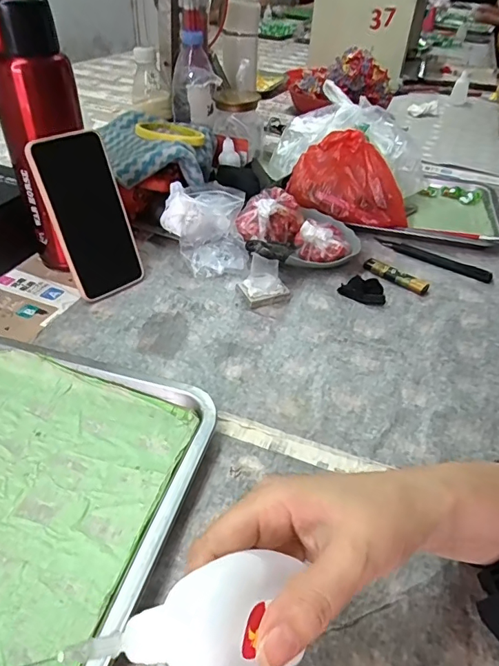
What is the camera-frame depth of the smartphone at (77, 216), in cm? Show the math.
Edges: (58, 135), (115, 293)
True size parallel to the image plane ≈ 17.4 cm
Apparent size = √((115 - 58)² + (293 - 135)²) = 168 px
Focal length ≈ 460 px
Depth = focal length · true size / apparent size = 460 · 17.4 / 168 = 47.6 cm
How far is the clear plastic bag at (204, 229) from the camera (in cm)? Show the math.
Edges: (208, 183), (208, 278)
True size parallel to the image plane ≈ 11.6 cm
Apparent size = 278 - 183 = 95 px
Depth = focal length · true size / apparent size = 460 · 11.6 / 95 = 56.2 cm
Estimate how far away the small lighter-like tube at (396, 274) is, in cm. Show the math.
Edges: (364, 262), (428, 291)
True size parallel to the image plane ≈ 8.4 cm
Apparent size = √((428 - 364)² + (291 - 262)²) = 70 px
Depth = focal length · true size / apparent size = 460 · 8.4 / 70 = 55.2 cm
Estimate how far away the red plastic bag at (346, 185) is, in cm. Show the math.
Edges: (285, 188), (399, 188)
True size parallel to the image plane ≈ 15.0 cm
Apparent size = 399 - 285 = 114 px
Depth = focal length · true size / apparent size = 460 · 15.0 / 114 = 60.5 cm
